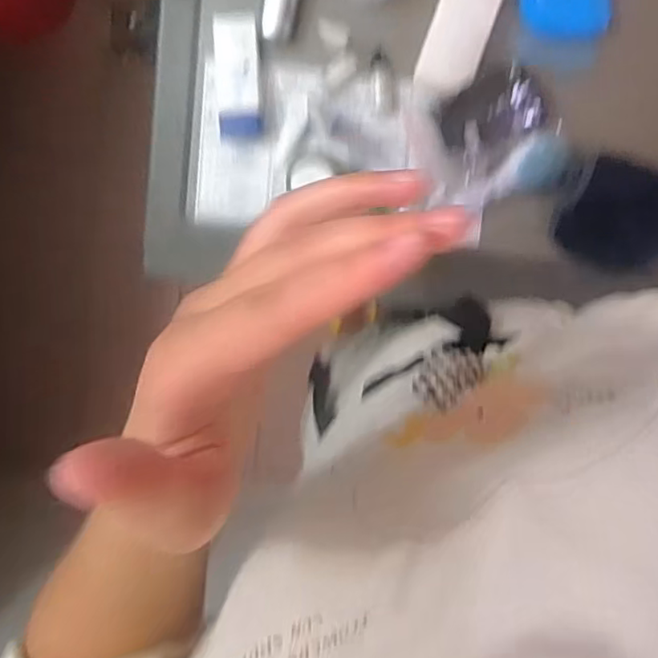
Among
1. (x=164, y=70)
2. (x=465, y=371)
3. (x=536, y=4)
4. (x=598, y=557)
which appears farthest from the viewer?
(x=164, y=70)

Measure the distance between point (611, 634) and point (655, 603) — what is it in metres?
0.018

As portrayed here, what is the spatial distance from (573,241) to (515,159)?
9.7 centimetres

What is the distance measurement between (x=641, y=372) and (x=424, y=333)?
236 millimetres

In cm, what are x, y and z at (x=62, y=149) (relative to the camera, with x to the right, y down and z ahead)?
(-63.5, -44.8, 154.6)

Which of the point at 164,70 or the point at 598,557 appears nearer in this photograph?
the point at 598,557

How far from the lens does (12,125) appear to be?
1.445 metres

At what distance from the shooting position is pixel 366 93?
1.825 feet

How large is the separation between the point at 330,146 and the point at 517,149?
0.178 m

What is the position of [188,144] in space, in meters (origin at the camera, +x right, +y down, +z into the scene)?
(-0.131, -0.181, 0.591)

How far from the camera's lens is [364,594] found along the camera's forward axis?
25.8 cm

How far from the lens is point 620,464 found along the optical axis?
25.4 centimetres

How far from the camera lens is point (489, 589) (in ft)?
0.796

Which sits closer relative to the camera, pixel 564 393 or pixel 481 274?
pixel 564 393

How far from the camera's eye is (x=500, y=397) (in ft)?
1.143

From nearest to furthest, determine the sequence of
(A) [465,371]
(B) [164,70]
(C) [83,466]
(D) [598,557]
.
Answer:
(C) [83,466] → (D) [598,557] → (A) [465,371] → (B) [164,70]

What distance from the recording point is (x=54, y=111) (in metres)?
1.500

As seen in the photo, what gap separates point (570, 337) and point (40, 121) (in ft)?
4.810

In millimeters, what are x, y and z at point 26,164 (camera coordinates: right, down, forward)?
(-687, -397, 1497)

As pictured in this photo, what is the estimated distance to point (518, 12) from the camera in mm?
514

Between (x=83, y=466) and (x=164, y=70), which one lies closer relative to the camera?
(x=83, y=466)

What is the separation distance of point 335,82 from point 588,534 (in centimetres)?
45.0

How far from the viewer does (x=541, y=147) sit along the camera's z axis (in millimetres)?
529
